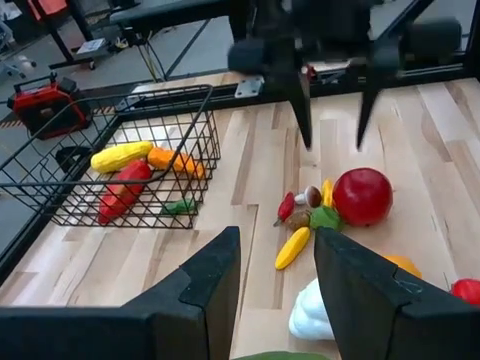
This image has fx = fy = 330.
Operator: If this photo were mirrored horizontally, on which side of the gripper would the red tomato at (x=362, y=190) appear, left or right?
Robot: Left
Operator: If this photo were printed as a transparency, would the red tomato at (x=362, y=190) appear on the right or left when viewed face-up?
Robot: Right
